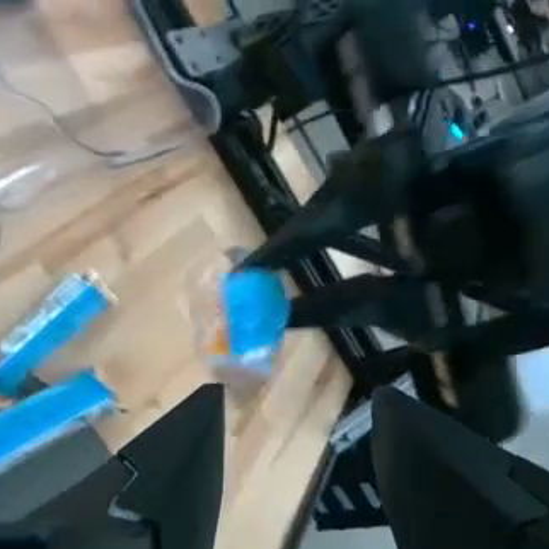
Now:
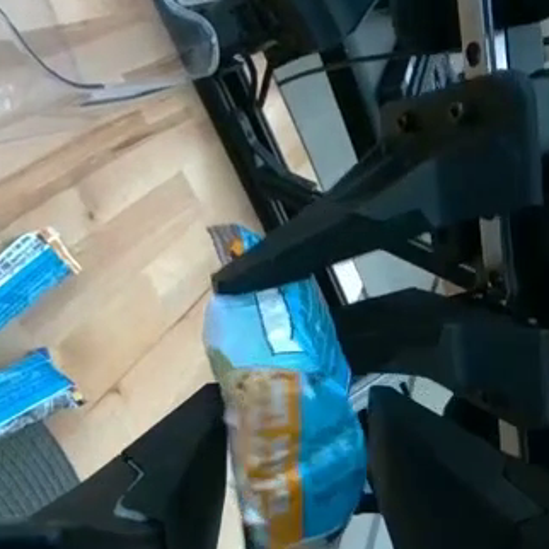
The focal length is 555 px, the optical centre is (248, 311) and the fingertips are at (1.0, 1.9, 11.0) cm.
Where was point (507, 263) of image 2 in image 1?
[413, 250]
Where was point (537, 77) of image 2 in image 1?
[398, 136]
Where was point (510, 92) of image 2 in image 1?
[378, 149]
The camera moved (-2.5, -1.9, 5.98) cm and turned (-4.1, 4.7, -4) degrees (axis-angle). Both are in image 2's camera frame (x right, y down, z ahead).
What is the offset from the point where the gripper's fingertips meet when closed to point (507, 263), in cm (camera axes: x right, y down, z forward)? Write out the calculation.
In image 1: (413, 250)
Lens distortion: small
With the camera's turn undone = (413, 250) rotated by (4.1, -4.7, 4) degrees = (371, 221)
Shift in x = 371 - 507 = -136 px
Pixels from centre = 371 - 248 = 123 px
Depth = (focal length * move right - pixels from centre * move ahead) / shift = (555 * (-2.5) - 123 * 5.98) / (-136) = (-1387.5 - 735.54) / (-136) = -2123.04 / (-136) = 15.6 cm
Right of the camera = (x - centre x) * depth / focal length = (507 - 248) * 15.6 / 555 = 7.3 cm
Down from the camera = (y - centre y) * depth / focal length = (263 - 311) * 15.6 / 555 = -1.3 cm
Offset = (right, down, depth) - fingertips = (7.3, -1.3, 15.6) - (1.0, 1.9, 11.0) = (6.3, -3.2, 4.6) cm
If I closed now, would that point be between the fingertips? no
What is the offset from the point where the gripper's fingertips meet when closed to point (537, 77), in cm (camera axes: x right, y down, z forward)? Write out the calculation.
In image 1: (398, 136)
Lens distortion: small
With the camera's turn undone = (398, 136) rotated by (4.1, -4.7, 4) degrees = (366, 105)
Shift in x = 366 - 537 = -171 px
Pixels from centre = 366 - 248 = 118 px
Depth = (focal length * move right - pixels from centre * move ahead) / shift = (555 * (-2.5) - 118 * 5.98) / (-171) = (-1387.5 - 705.64) / (-171) = -2093.14 / (-171) = 12.2 cm
Right of the camera = (x - centre x) * depth / focal length = (537 - 248) * 12.2 / 555 = 6.4 cm
Down from the camera = (y - centre y) * depth / focal length = (77 - 311) * 12.2 / 555 = -5.1 cm
Offset = (right, down, depth) - fingertips = (6.4, -5.1, 12.2) - (1.0, 1.9, 11.0) = (5.4, -7.0, 1.2) cm
If I closed now, would that point be between the fingertips? no
